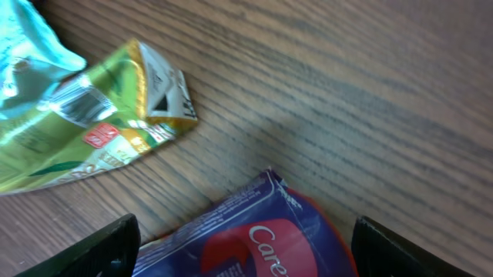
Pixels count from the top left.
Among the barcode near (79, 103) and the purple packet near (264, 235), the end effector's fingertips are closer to the purple packet.
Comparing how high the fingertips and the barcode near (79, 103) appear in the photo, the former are lower.
